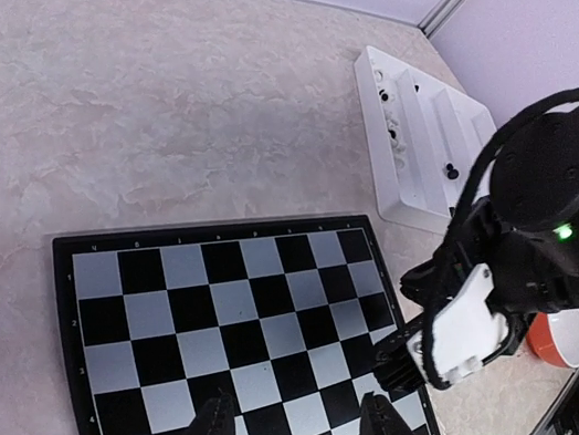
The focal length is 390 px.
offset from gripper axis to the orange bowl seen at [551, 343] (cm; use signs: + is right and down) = (31.0, 21.2)
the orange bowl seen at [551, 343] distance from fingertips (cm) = 43.1
